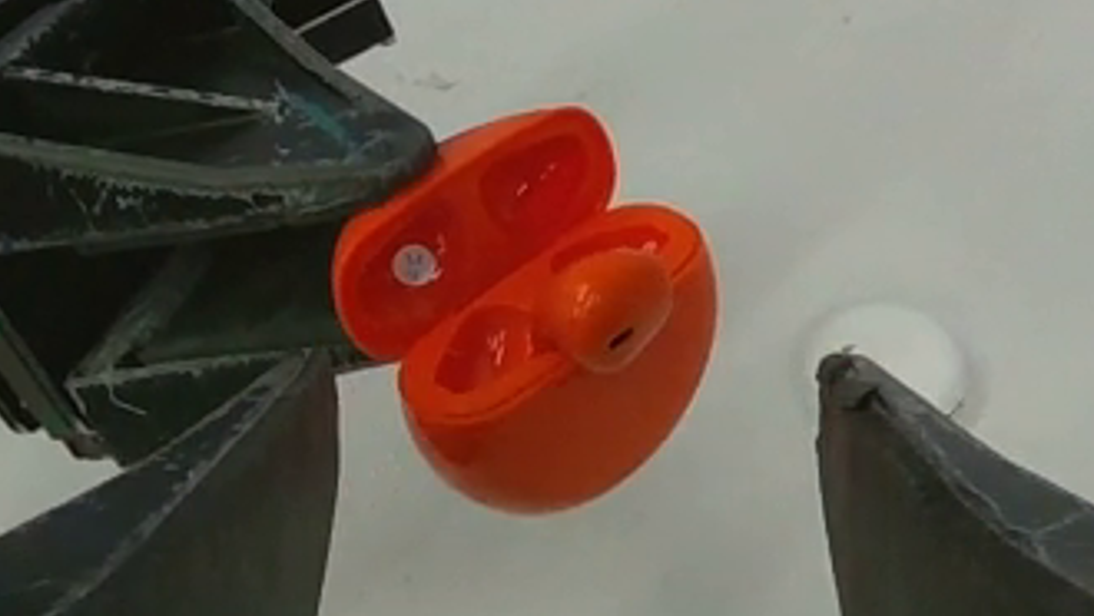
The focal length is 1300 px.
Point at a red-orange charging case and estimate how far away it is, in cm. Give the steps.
Location: (545, 312)
Opposite edges: (423, 180), (655, 452)
Size in the image = √((655 − 423)² + (452 − 180)²) = 358 px
Actual size ≈ 4.9 cm
Depth = focal length × actual size / size in the image = 1300 × 4.9 / 358 = 17.8 cm
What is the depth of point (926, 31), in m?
0.515
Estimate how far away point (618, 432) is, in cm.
17.5
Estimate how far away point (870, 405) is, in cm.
12.3
